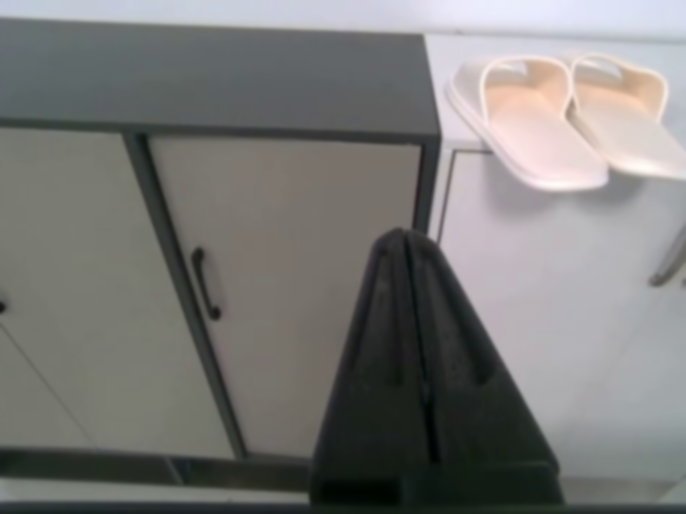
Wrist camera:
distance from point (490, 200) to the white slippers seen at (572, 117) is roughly 8.3 cm
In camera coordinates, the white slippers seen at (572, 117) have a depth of 33.5 cm.
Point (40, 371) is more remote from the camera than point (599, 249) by 19.6 cm.
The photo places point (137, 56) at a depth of 43.6 cm.
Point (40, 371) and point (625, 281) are 66.8 cm apart.
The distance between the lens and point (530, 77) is 36.7 cm.
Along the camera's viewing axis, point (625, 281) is 41.8 cm out.
